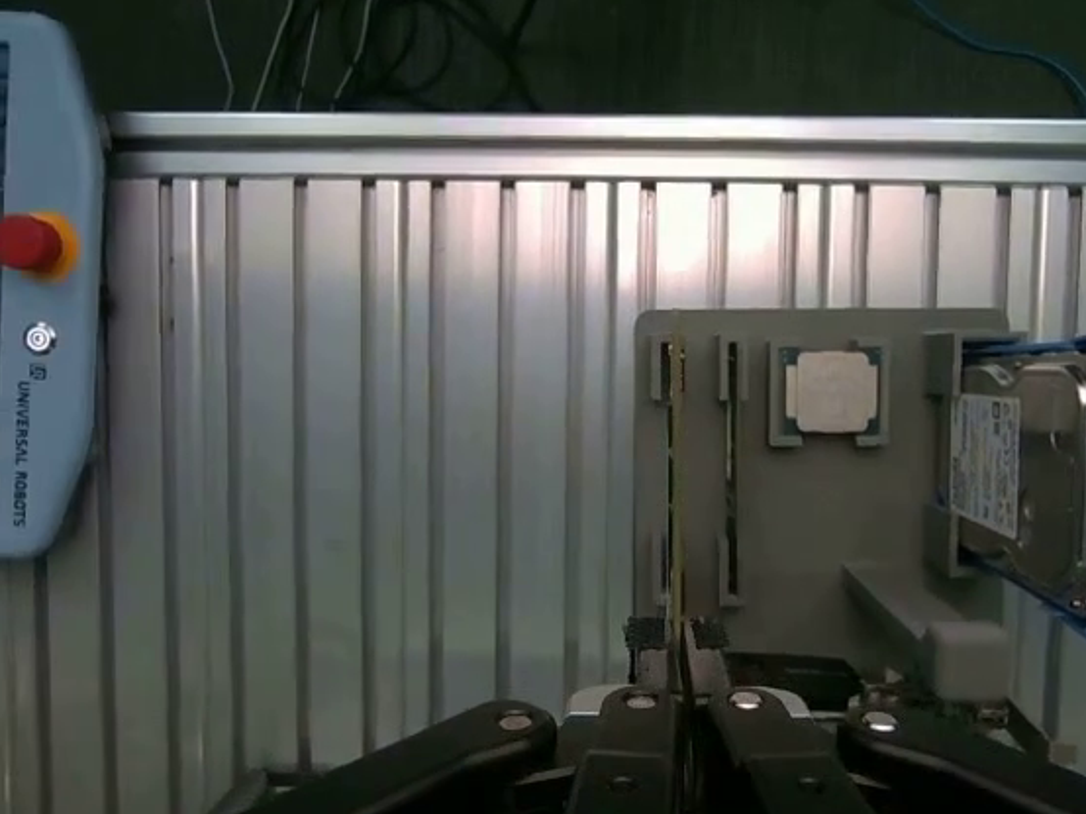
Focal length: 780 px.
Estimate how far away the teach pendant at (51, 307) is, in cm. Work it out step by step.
Actual span ≈ 28.4 cm
Endpoints: (51, 20), (51, 544)
Apparent span = 544 − 20 = 524 px
Depth = focal length × actual span ÷ apparent span = 780 × 28.4 ÷ 524 = 42.3 cm
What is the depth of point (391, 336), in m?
0.444
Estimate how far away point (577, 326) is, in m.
0.444
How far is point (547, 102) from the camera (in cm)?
126.9
